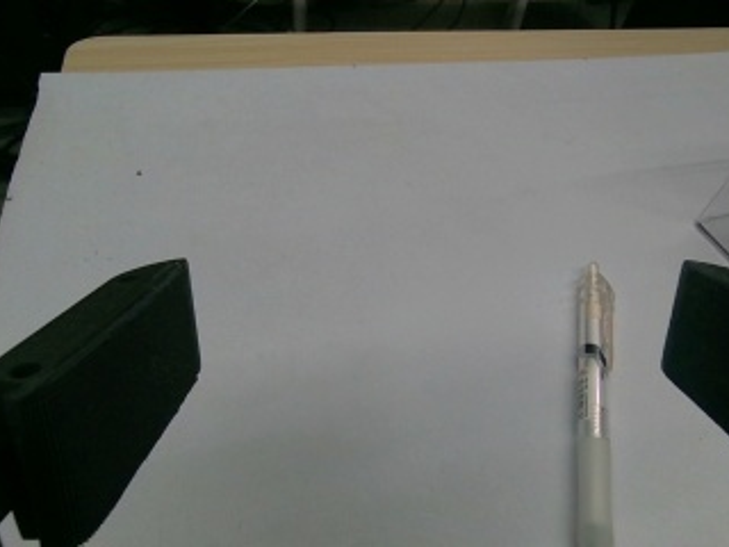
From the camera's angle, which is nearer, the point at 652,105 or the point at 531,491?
the point at 531,491

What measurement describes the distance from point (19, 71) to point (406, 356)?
56.14 inches

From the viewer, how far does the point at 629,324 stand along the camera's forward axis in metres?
0.226

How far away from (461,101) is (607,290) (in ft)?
0.569

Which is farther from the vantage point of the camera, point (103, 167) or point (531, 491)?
point (103, 167)

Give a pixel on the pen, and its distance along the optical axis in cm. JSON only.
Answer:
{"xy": [593, 399], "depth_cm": 19.8}

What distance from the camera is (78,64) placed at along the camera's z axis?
0.366 metres

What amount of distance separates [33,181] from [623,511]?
30.5cm

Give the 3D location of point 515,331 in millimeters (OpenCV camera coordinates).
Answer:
(69, 26, 219)

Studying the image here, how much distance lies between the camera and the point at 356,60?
397 millimetres

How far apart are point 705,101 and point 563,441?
330 millimetres

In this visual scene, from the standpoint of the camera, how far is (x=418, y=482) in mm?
175

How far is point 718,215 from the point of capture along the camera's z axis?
0.909 ft

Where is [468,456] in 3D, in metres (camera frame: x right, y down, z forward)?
(0.039, 0.069, 0.182)

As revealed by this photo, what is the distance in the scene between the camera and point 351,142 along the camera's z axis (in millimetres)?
301

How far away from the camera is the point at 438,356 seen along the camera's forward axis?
0.209m

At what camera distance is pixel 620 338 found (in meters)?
0.221

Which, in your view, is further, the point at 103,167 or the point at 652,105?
the point at 652,105
